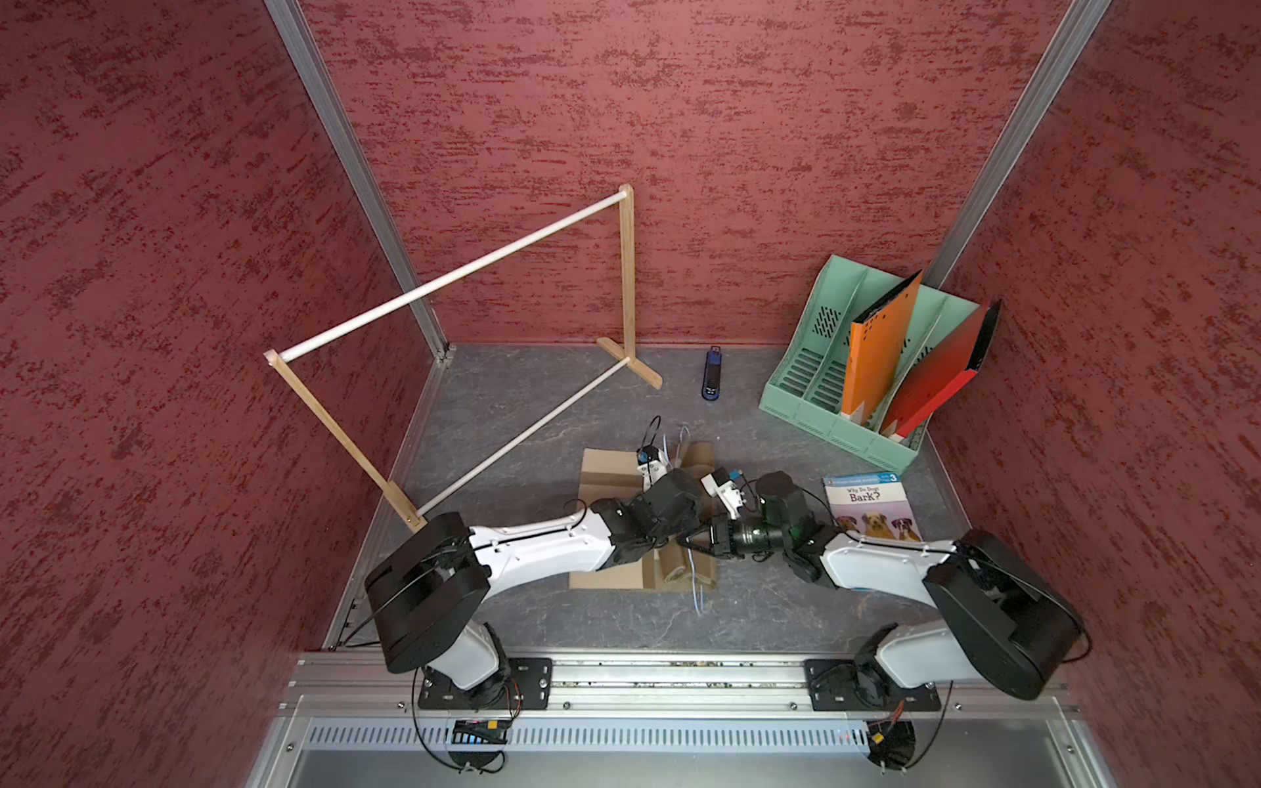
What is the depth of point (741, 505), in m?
0.798
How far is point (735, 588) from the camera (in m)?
0.856
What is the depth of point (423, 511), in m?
0.922
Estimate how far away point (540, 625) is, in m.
0.814
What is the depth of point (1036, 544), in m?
0.820
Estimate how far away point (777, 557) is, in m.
0.895
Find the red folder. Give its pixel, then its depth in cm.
(976, 331), 83.6 cm
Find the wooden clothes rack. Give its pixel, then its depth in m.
(413, 516), 0.896 m
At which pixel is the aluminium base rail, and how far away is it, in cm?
(772, 687), 76.6 cm
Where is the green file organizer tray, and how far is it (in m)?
(804, 384), 1.151 m
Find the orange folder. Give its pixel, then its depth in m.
(875, 343), 0.872 m
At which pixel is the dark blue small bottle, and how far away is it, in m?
(710, 389), 1.120 m
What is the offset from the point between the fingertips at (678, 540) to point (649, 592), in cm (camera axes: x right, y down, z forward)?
-4.8, 10.3, 3.3
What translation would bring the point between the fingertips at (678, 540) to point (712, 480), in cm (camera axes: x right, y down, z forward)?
5.9, -10.3, 0.4
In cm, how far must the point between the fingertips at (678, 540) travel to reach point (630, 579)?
12.2
